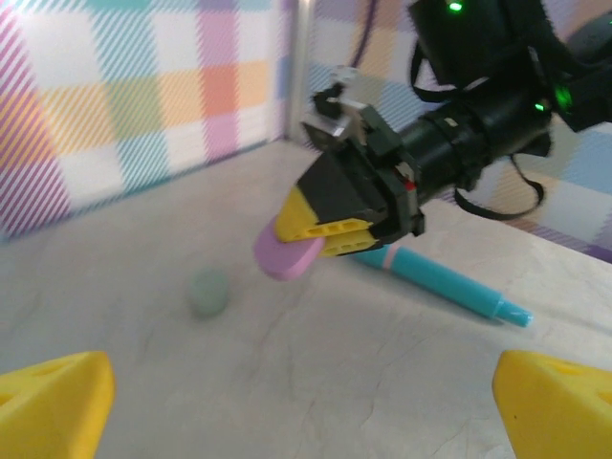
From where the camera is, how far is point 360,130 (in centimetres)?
30.4

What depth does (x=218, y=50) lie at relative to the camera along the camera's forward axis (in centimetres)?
66.5

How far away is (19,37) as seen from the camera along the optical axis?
1.419 ft

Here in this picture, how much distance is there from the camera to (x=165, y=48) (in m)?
0.583

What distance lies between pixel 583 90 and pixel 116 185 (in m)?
0.602

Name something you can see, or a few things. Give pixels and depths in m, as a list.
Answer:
- purple case (285, 256): 0.273 m

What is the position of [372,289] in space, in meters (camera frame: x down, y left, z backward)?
(0.073, -0.089, -0.467)

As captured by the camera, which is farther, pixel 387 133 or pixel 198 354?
pixel 198 354

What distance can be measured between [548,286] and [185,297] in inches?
18.62

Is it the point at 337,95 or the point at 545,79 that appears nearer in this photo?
the point at 545,79

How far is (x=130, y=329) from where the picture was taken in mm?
382

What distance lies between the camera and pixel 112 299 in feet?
1.355

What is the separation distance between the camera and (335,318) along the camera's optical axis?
0.421 m

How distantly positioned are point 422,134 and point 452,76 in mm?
41

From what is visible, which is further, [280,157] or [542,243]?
[280,157]

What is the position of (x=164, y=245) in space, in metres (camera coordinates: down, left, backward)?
(0.020, 0.182, -0.502)

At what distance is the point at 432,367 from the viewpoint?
378mm

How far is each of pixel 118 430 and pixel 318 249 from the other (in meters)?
0.219
